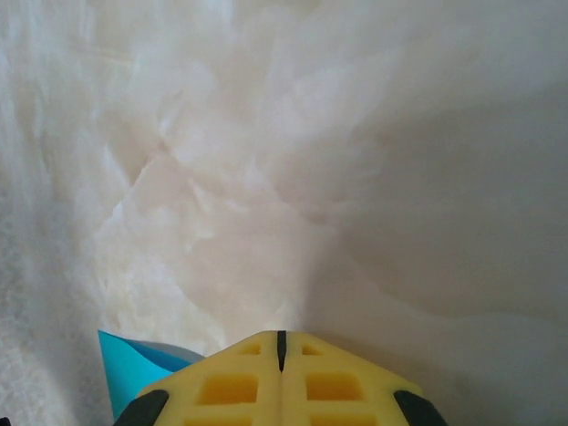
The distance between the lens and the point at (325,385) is 2.8 in.
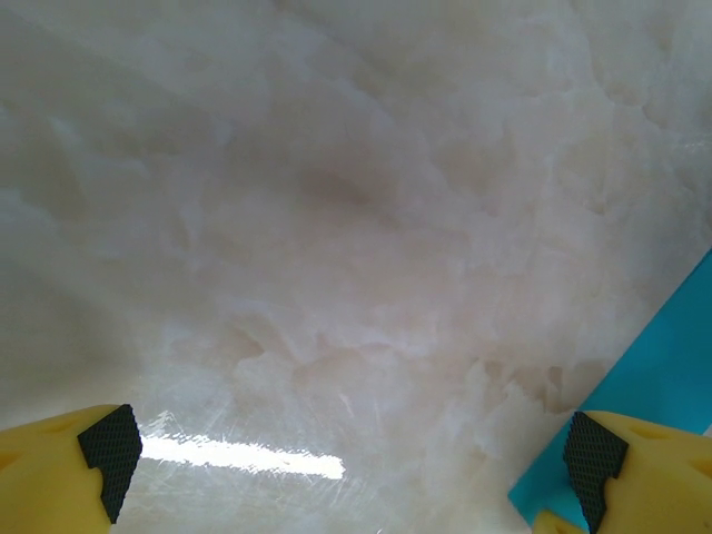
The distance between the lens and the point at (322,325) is 5.1 in.
